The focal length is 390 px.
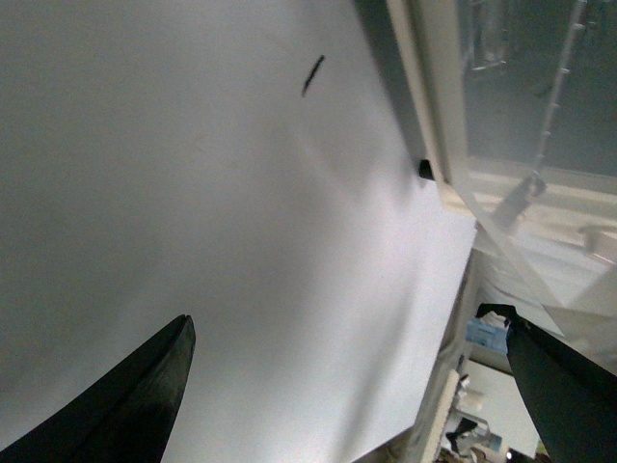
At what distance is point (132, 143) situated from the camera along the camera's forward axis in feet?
0.321

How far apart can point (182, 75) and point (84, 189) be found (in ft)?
0.134

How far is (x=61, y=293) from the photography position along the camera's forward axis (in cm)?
9.2

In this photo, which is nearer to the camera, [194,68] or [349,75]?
[194,68]

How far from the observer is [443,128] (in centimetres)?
20.1

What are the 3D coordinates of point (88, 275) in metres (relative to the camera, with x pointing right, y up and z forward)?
(-0.056, -0.010, 0.097)

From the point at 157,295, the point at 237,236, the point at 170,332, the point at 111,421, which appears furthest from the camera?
the point at 237,236

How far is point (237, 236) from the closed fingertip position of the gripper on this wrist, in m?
0.060

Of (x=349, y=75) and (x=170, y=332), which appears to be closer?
(x=170, y=332)

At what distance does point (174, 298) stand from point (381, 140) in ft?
0.532

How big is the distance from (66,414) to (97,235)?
1.75 inches

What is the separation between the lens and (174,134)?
4.26 inches

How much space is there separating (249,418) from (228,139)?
14.1 centimetres

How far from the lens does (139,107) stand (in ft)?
0.317

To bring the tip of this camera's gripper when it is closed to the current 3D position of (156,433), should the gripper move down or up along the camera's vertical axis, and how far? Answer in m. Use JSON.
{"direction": "down", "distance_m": 0.021}

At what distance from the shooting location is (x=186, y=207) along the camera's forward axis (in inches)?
4.71

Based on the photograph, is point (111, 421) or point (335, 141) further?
point (335, 141)

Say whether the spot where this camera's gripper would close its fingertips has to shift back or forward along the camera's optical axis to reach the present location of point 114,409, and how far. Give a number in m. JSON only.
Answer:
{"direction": "back", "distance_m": 0.034}

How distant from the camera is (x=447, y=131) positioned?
7.91 inches

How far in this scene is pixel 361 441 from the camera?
0.448m

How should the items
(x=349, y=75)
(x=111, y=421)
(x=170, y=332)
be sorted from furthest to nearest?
(x=349, y=75) → (x=170, y=332) → (x=111, y=421)

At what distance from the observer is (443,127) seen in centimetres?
20.0

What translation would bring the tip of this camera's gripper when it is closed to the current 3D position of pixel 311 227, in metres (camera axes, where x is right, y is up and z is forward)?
(-0.007, 0.026, 0.094)

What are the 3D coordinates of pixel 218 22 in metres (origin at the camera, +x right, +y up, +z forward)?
(-0.026, 0.062, 0.111)

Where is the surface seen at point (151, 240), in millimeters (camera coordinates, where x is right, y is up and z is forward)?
(-45, -1, 111)

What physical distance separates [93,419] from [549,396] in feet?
0.299

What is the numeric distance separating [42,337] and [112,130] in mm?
52
